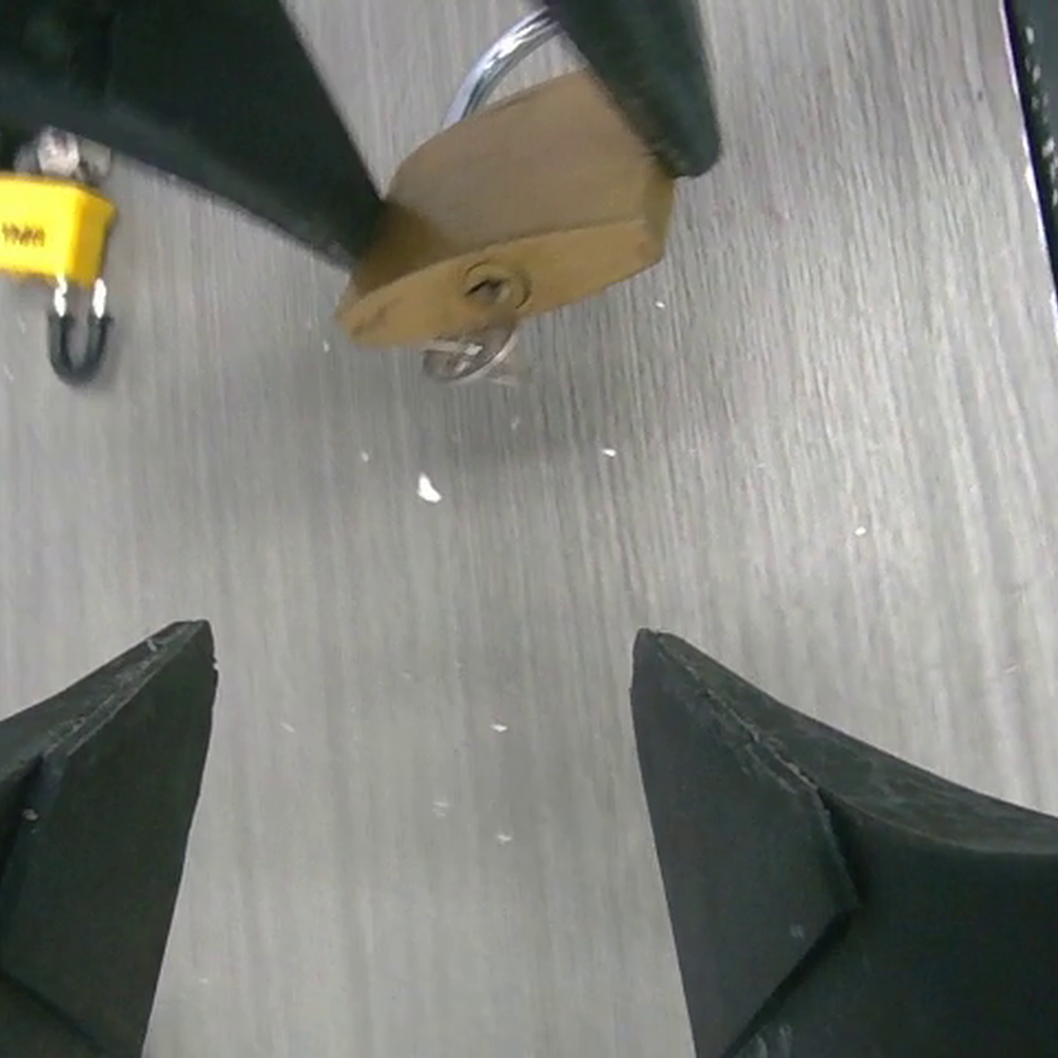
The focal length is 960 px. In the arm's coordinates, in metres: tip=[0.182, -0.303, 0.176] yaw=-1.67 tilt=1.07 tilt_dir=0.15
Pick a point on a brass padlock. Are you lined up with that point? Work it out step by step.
Brass padlock: at (530, 199)
Going straight down, the gripper lands at: (635, 661)
Error right in the picture: about 0.015 m (measured in the arm's xy plane; from this camera angle, the point appears left of the landing spot)
Error up in the picture: about 0.079 m
Picture right, in the arm's axes = (cos(yaw), sin(yaw)) = (cos(-1.67), sin(-1.67)) = (-0.099, -0.995)
Picture up, in the arm's axes = (-sin(yaw), cos(yaw)) = (0.995, -0.099)
Move = error right * picture right + error up * picture up = 0.015 * (-0.099, -0.995) + 0.079 * (0.995, -0.099) = (0.077, -0.023) m
New position = tip + move = (0.182, -0.303) + (0.077, -0.023) = (0.259, -0.326) m
Distance to move = sqrt(0.077^2 + (-0.023)^2) = 0.080 m
Lined up (within 0.02 m)? 0.080 >= 0.02, so no
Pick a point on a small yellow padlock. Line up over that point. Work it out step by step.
Small yellow padlock: at (49, 214)
Going straight down, the gripper lands at: (635, 661)
Error right in the picture: about -0.216 m
Error up in the picture: about 0.173 m
Picture right, in the arm's axes = (cos(yaw), sin(yaw)) = (cos(-1.67), sin(-1.67)) = (-0.099, -0.995)
Picture up, in the arm's axes = (-sin(yaw), cos(yaw)) = (0.995, -0.099)
Move = error right * picture right + error up * picture up = -0.216 * (-0.099, -0.995) + 0.173 * (0.995, -0.099) = (0.194, 0.198) m
New position = tip + move = (0.182, -0.303) + (0.194, 0.198) = (0.376, -0.105) m
Distance to move = sqrt(0.194^2 + 0.198^2) = 0.277 m
Lined up before moving (within 0.02 m)? 0.277 >= 0.02, so no
